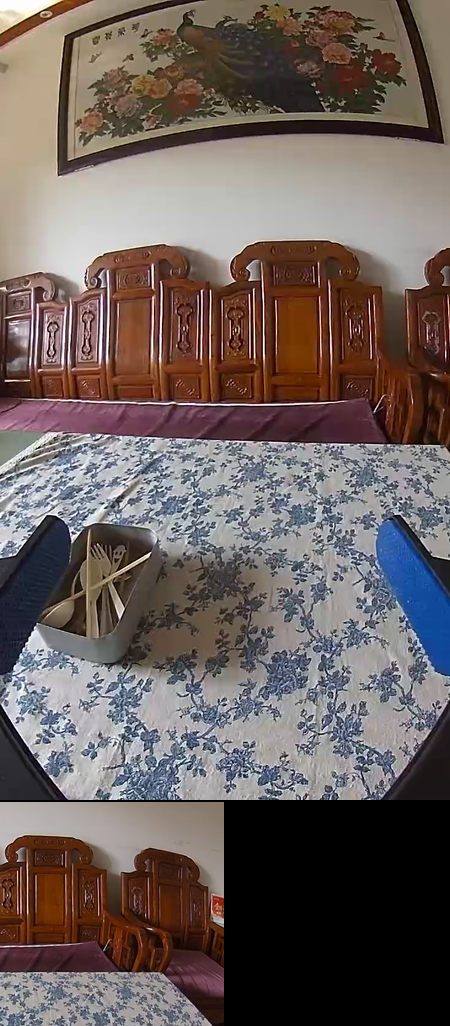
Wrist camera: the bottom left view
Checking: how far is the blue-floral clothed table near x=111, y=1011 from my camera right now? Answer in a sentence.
The depth at the blue-floral clothed table near x=111, y=1011 is 0.71m.
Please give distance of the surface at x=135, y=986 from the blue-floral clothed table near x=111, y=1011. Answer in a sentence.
distance from the surface at x=135, y=986 to the blue-floral clothed table near x=111, y=1011 is roughly 0.20m
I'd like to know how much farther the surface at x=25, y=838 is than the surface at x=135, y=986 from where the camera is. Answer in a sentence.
The difference in camera distance, the surface at x=25, y=838 minus the surface at x=135, y=986, is 0.56m.
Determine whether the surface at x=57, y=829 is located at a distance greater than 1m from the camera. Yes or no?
Yes.
